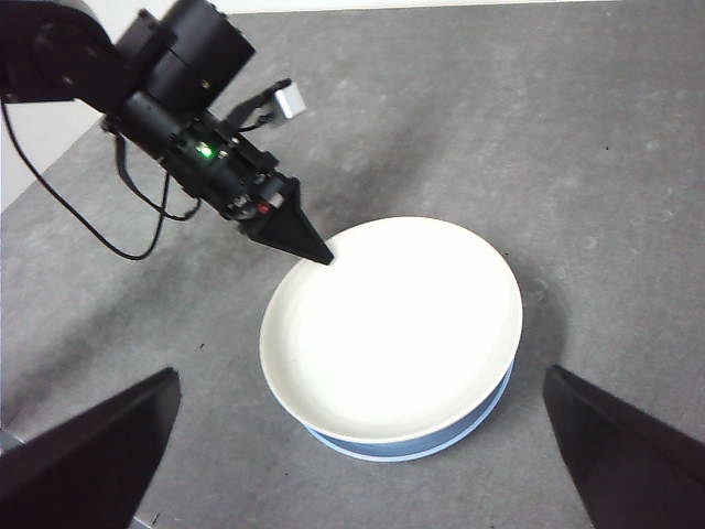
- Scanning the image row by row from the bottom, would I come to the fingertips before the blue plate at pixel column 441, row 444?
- No.
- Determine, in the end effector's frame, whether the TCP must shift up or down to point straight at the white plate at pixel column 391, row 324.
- For pointing at the white plate at pixel column 391, row 324, the required vertical shift in the gripper's frame is down.
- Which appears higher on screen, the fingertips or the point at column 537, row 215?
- In the picture, the point at column 537, row 215 appears higher than the fingertips.
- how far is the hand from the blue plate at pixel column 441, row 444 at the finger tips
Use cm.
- I'd put it at 25.5 centimeters.
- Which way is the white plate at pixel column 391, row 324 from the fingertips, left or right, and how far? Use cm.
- 2.5 centimeters right to line up with the white plate at pixel column 391, row 324.
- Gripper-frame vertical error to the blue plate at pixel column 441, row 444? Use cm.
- The gripper's vertical error to the blue plate at pixel column 441, row 444, expressed in its own frame, is 17.5 centimeters down.
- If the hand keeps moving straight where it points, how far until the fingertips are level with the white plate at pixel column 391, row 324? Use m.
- 0.264 meters along the approach axis.
